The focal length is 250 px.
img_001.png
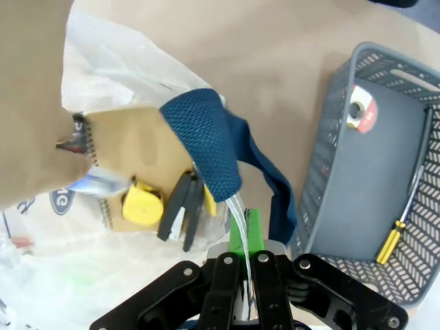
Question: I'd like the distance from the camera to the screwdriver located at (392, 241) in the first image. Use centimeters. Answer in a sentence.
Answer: I'd say 30.5 cm.

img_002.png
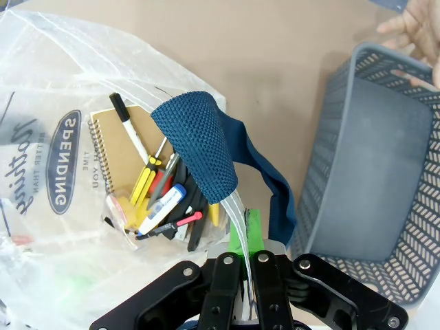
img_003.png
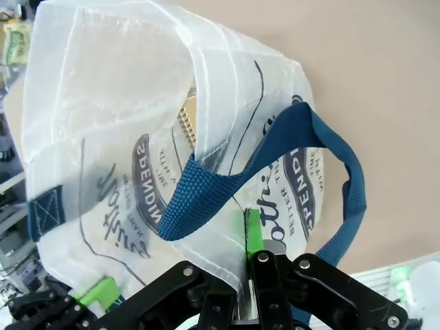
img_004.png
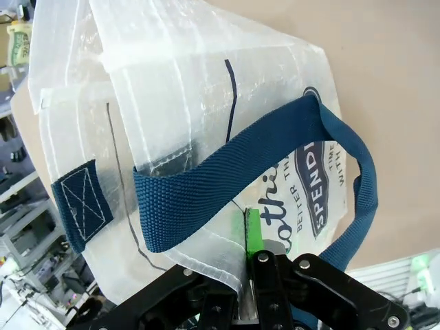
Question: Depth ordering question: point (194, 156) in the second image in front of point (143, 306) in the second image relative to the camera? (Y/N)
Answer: N

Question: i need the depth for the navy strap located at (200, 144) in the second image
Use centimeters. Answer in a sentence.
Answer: That's 10.0 cm.

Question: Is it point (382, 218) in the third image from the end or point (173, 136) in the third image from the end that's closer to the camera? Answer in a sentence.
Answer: That would be point (173, 136) in the third image from the end.

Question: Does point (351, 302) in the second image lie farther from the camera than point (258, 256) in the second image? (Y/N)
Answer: N

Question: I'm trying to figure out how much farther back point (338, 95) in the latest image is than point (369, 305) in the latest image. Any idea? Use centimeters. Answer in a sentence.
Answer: I'd say 22.9 cm.

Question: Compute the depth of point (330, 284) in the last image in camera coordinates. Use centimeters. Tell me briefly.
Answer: Maybe 8.3 cm.

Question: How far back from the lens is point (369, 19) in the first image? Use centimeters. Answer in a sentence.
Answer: I'd estimate 26.6 cm.

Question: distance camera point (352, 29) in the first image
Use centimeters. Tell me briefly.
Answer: 27.4 cm from the camera.

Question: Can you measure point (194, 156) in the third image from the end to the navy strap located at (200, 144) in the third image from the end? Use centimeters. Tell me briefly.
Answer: Around 0.6 cm, point to point.

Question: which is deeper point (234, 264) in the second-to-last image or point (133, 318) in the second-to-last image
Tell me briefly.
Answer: Looks like point (234, 264) in the second-to-last image.

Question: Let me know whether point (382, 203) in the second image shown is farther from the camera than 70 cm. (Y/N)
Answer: N

